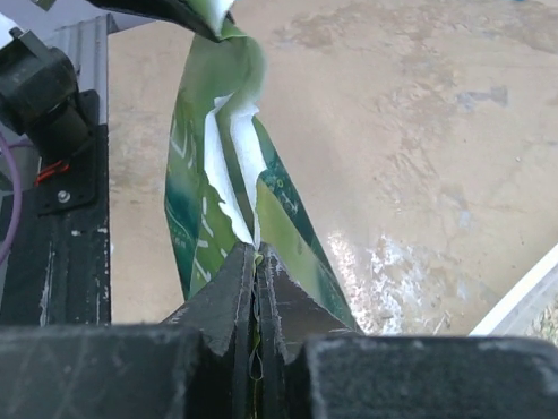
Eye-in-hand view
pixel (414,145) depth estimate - 18.8in
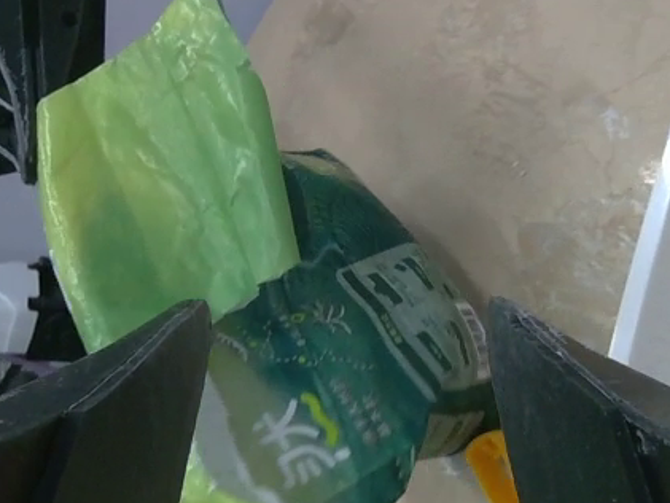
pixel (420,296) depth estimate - 12.0in
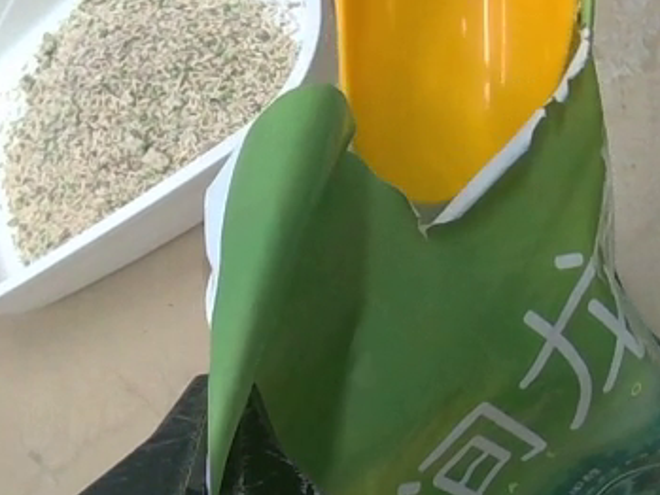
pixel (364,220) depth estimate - 5.3in
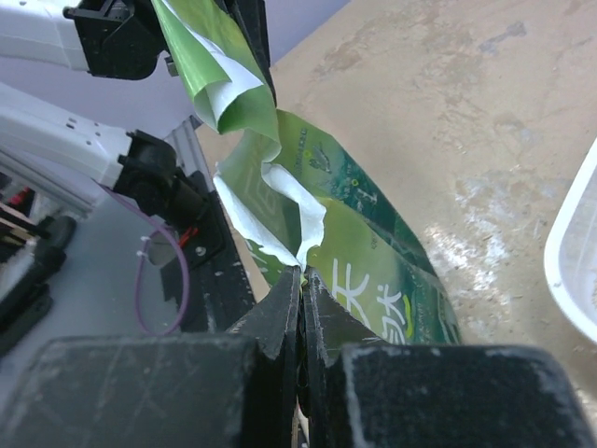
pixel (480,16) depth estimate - 19.4in
